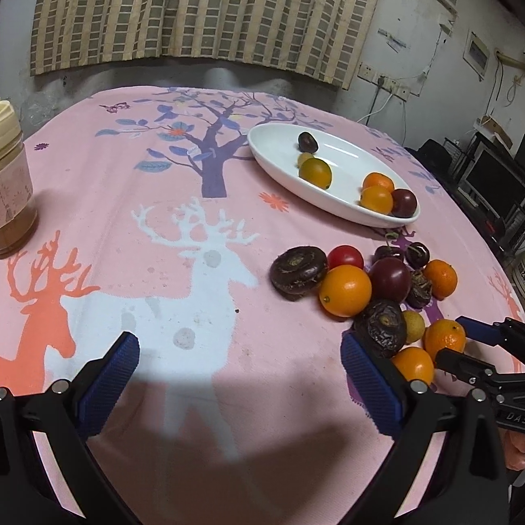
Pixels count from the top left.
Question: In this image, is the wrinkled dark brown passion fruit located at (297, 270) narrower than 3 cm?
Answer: No.

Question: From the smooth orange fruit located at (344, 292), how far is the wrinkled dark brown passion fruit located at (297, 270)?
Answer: Approx. 3.5 cm.

